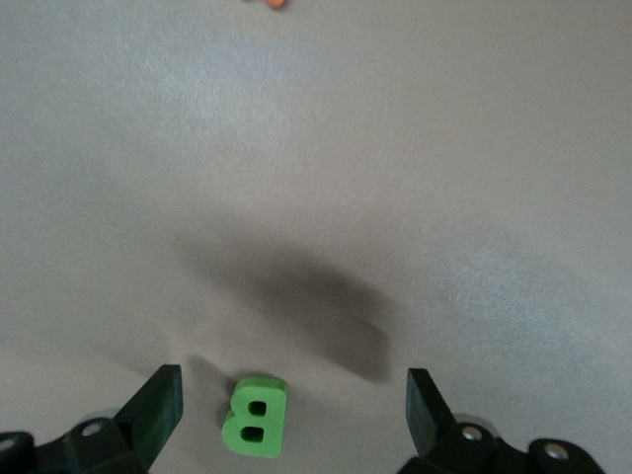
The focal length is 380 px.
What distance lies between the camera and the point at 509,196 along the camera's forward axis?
153 millimetres

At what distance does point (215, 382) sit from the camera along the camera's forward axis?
0.533ft

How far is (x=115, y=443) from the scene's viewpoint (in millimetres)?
97

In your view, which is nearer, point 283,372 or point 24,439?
point 24,439

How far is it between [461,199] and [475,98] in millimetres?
39

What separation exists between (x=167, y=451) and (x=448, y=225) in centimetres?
15.5

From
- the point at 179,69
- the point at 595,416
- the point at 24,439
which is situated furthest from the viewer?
the point at 595,416

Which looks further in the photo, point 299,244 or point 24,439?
point 299,244

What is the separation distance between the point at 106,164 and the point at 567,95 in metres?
0.181

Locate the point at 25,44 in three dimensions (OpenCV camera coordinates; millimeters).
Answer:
(-109, -73, 141)

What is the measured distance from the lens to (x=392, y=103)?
5.77 inches

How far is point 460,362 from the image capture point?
0.536 feet

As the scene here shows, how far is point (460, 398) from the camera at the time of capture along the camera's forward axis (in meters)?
0.166

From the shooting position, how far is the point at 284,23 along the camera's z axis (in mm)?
142

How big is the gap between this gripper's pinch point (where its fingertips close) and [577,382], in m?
0.123

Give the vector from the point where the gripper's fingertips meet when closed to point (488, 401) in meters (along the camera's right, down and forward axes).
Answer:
(0.084, 0.008, 0.002)

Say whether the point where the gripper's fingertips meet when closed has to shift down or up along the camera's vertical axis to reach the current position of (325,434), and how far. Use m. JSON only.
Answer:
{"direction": "down", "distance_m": 0.022}

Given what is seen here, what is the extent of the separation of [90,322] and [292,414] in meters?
0.094

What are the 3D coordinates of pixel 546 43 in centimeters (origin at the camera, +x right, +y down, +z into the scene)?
(8.7, -7.5, 14.4)

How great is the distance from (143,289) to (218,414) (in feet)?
0.205

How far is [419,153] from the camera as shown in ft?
0.491

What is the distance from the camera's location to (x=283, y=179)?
0.150 m

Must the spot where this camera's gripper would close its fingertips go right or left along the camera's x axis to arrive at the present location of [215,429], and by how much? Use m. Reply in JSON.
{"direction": "left", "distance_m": 0.035}

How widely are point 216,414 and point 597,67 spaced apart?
8.21 inches

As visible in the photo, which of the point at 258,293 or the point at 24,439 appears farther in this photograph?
the point at 258,293

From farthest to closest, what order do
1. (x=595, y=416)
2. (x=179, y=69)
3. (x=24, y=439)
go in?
(x=595, y=416), (x=179, y=69), (x=24, y=439)

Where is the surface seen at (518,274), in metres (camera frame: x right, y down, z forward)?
(0.083, 0.014, 0.158)
